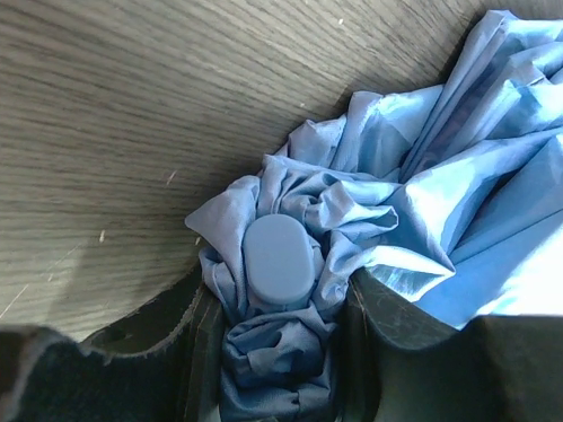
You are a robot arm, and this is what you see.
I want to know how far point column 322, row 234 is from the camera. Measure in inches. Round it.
5 in from the camera.
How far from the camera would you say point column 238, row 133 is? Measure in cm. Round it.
Roughly 12 cm.
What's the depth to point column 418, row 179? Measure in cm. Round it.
Point column 418, row 179 sits about 14 cm away.
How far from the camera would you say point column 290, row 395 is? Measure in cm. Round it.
Maybe 10 cm.
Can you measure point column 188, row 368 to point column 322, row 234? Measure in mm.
Straight line: 52 mm.
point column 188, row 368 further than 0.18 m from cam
No.
